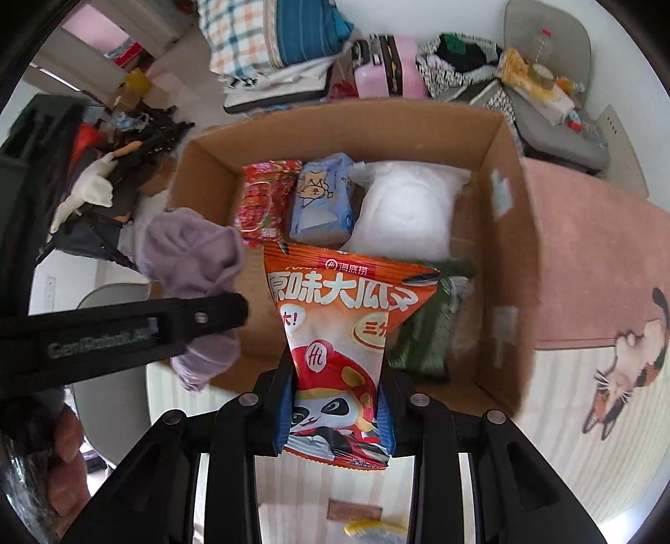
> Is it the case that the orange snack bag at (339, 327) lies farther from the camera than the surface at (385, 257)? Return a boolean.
false
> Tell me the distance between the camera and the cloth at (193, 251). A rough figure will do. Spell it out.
thirteen centimetres
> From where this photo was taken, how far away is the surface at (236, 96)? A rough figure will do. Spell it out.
seventy-four centimetres
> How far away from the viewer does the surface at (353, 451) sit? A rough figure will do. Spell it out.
nine centimetres
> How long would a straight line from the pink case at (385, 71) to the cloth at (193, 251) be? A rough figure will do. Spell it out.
seventy-seven centimetres
